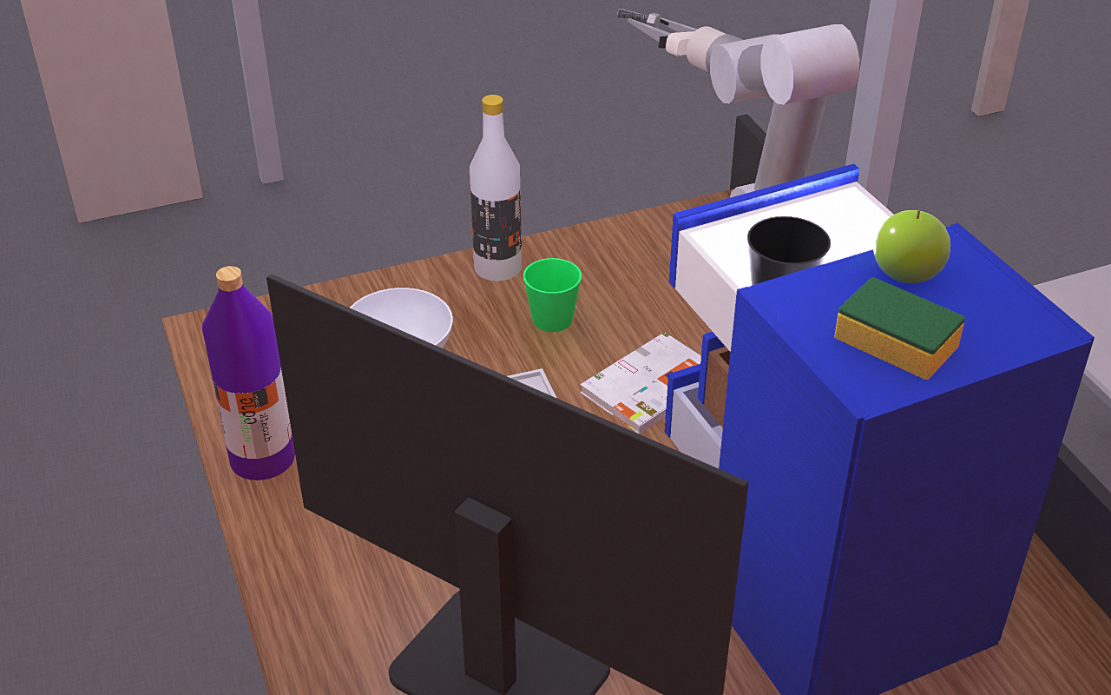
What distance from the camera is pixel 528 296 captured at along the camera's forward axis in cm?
211.9

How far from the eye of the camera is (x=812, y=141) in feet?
6.544

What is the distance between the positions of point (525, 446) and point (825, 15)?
3511 millimetres

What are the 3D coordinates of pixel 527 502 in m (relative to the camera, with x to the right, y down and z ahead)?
(-0.028, 0.156, 1.439)

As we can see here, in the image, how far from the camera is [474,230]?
7.228ft

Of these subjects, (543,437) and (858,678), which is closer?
(543,437)

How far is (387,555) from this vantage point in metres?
1.800

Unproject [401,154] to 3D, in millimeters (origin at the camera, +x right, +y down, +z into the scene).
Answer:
(-426, -534, 3943)

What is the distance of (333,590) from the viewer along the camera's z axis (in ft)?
5.763

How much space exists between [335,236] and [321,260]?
0.103m

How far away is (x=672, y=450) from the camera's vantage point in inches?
50.39

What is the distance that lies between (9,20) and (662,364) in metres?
3.312

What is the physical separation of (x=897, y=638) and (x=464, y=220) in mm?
2301

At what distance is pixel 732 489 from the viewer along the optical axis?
1256 millimetres

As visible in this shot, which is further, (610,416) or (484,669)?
(610,416)

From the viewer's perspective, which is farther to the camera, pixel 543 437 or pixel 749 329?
pixel 749 329

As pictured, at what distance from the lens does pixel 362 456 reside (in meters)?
1.564
